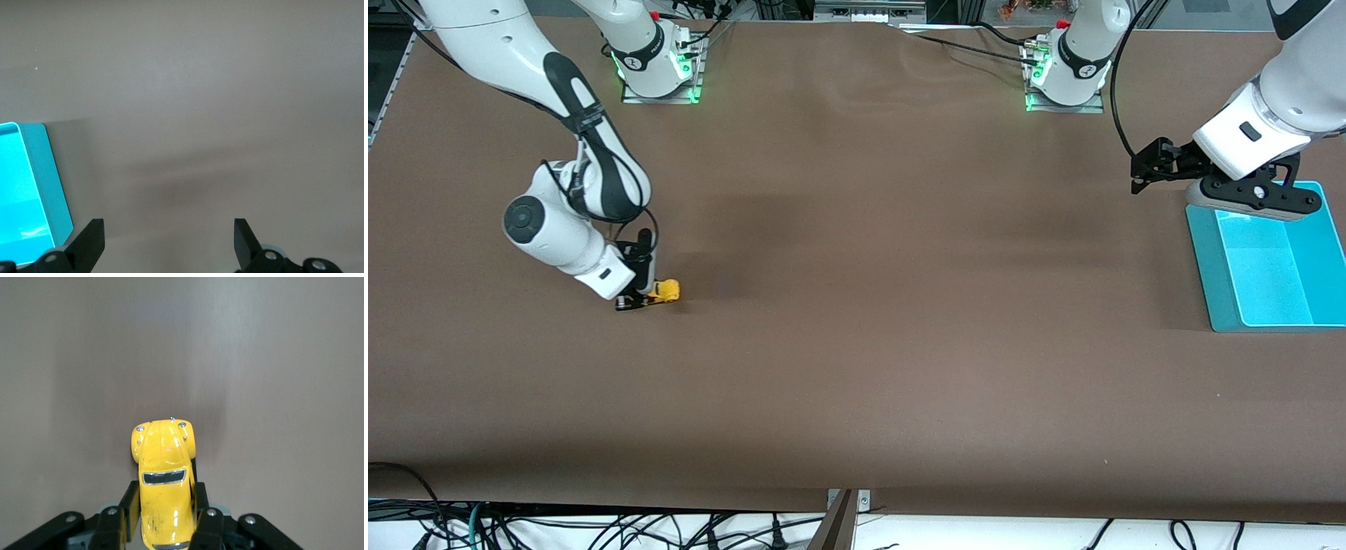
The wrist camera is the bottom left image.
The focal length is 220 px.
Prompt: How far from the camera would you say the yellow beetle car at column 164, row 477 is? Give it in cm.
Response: 14.6

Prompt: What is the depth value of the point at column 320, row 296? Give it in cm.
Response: 18.2

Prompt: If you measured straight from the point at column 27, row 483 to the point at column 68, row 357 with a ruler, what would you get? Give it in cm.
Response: 10.7

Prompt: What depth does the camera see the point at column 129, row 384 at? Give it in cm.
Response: 17.7

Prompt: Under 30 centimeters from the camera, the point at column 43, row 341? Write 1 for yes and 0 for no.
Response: 1

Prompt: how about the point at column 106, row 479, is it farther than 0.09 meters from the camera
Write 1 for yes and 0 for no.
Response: 1

